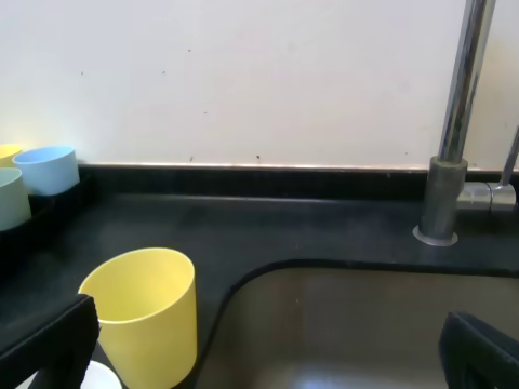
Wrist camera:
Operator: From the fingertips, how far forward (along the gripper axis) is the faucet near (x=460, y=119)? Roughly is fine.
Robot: 285 millimetres
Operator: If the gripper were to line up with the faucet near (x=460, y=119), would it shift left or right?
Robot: right
